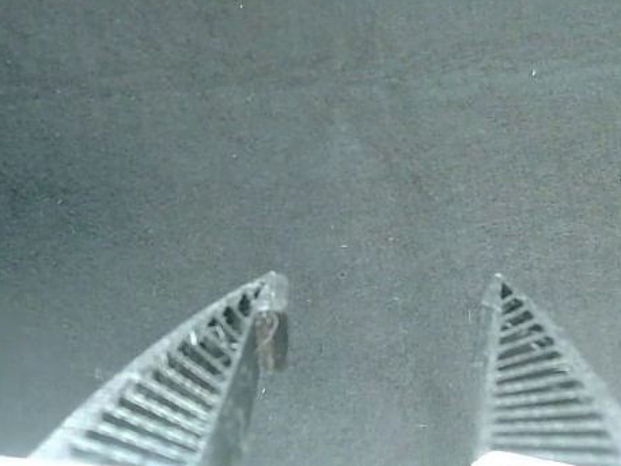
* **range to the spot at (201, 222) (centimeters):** 26.7
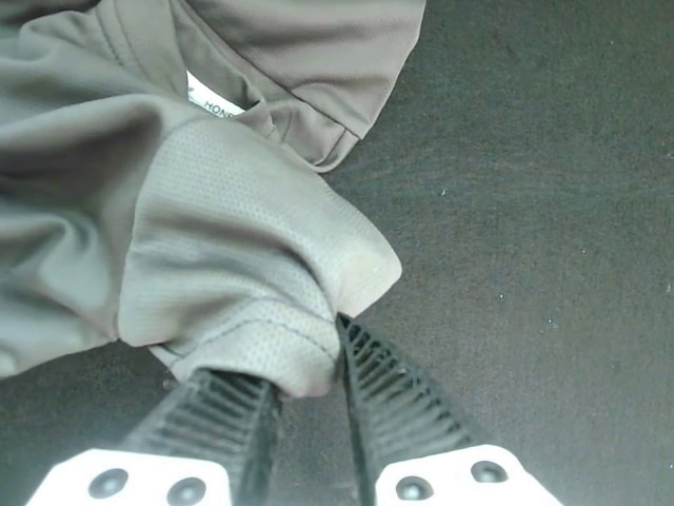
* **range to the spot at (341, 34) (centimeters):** 20.6
